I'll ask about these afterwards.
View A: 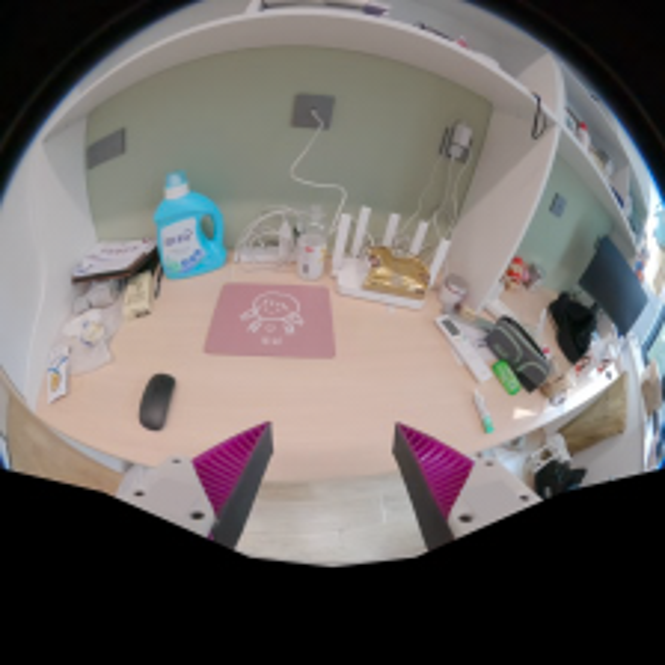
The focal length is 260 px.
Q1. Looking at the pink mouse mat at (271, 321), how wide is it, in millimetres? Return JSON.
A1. {"estimate_mm": 259}

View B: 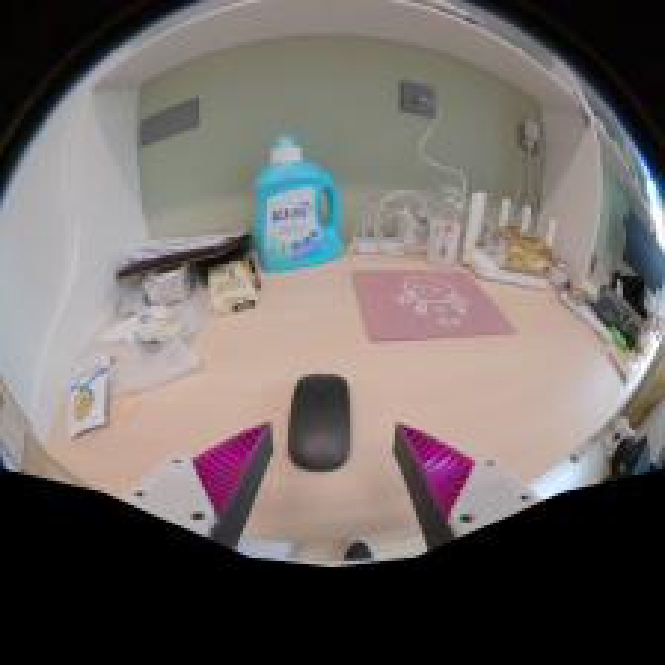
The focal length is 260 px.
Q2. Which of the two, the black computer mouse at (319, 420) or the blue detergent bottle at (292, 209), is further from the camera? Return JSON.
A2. {"estimate": "blue detergent bottle"}

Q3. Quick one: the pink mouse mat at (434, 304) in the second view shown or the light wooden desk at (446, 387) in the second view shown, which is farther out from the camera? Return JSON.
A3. {"estimate": "pink mouse mat"}

